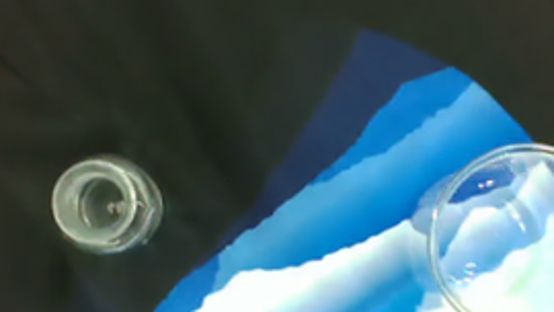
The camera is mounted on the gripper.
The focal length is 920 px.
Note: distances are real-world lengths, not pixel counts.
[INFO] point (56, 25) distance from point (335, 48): 14cm.
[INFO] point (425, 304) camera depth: 47cm.
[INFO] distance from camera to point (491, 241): 48cm.
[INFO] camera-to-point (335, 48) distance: 48cm.
